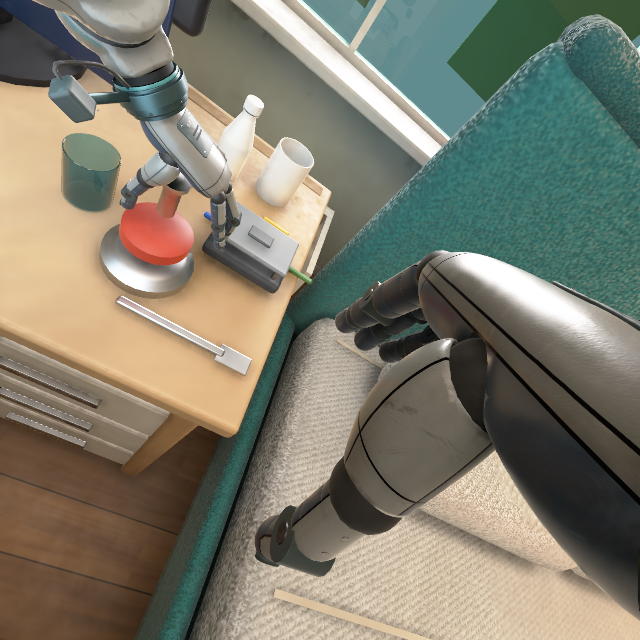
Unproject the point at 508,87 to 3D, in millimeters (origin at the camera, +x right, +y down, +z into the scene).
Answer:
(312, -384, 588)

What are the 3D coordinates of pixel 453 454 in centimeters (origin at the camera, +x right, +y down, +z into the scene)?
(2.9, 3.0, 7.8)

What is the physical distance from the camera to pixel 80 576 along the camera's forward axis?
2.866ft

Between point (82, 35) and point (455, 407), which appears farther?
point (82, 35)

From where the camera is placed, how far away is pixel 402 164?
52.25 inches

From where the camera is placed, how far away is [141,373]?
45.2 cm

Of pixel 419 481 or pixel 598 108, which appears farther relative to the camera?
pixel 598 108

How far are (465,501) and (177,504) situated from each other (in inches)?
31.64

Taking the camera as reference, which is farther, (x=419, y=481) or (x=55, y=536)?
(x=55, y=536)

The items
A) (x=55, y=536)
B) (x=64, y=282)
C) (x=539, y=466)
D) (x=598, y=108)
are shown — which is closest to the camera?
(x=539, y=466)

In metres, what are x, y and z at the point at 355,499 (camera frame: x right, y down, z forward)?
(0.009, 0.047, 0.093)

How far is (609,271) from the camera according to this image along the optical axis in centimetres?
73.7

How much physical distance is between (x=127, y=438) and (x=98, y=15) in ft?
2.423

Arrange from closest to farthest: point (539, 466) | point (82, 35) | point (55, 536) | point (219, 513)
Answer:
point (539, 466) → point (82, 35) → point (219, 513) → point (55, 536)

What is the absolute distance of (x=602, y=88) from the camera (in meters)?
0.525

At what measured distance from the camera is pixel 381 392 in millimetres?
89

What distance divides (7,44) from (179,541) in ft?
3.230

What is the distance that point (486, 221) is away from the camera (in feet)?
2.348

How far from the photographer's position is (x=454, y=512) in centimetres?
78.2

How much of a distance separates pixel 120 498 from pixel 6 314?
794 millimetres

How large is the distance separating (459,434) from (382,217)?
2.564ft

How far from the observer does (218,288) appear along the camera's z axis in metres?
0.575

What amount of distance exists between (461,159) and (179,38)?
110.7 centimetres
